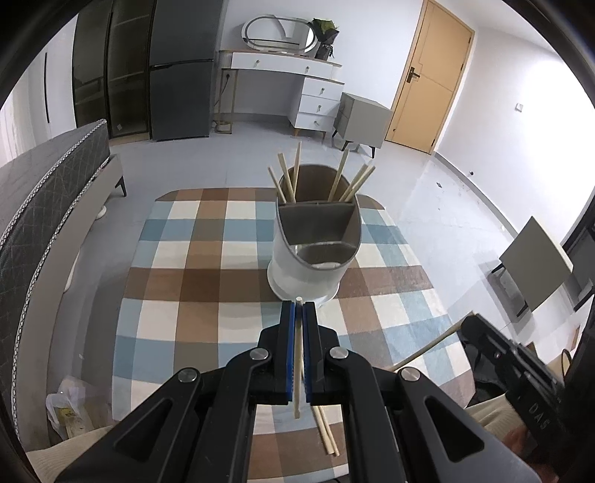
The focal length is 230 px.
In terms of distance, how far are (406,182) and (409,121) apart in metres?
1.301

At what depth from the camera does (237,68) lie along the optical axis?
1.208 meters

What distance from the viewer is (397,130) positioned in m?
2.291

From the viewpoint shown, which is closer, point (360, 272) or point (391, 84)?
point (360, 272)

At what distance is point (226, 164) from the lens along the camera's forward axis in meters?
1.277

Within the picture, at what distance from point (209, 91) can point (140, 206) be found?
3.284 ft

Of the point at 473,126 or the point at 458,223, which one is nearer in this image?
the point at 458,223

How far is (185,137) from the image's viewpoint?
1477mm

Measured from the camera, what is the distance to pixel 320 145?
1.759m

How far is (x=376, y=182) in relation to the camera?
147.3 cm

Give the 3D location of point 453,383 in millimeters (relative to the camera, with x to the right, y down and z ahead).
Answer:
(270, 224, 278)

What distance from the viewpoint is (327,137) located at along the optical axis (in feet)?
6.392

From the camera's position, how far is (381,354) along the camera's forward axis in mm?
307

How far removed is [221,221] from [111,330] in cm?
54.2

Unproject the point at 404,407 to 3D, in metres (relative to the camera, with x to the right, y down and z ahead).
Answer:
(0.034, 0.048, 0.054)

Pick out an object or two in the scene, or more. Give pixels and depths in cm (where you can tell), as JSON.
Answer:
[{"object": "checked tablecloth", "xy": [186, 268], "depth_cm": 34.7}, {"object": "white utensil holder", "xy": [309, 260], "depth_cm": 27.5}, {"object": "single chopstick", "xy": [298, 357]}]

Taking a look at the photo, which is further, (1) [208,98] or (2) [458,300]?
(1) [208,98]

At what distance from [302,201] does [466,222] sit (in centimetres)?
176.1
